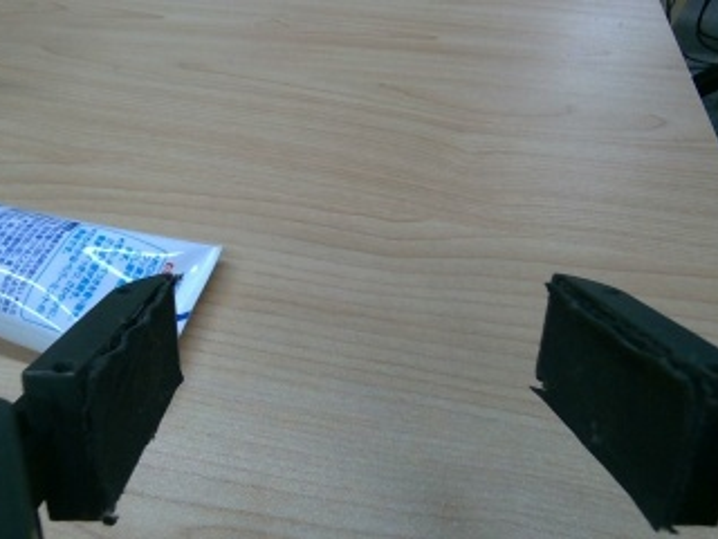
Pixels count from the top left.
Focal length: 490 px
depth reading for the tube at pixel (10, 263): 15 cm
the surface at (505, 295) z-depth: 18 cm
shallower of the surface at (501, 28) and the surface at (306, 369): the surface at (306, 369)
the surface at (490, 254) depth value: 19 cm
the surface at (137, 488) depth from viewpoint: 13 cm
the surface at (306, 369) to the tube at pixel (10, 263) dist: 10 cm
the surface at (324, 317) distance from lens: 17 cm
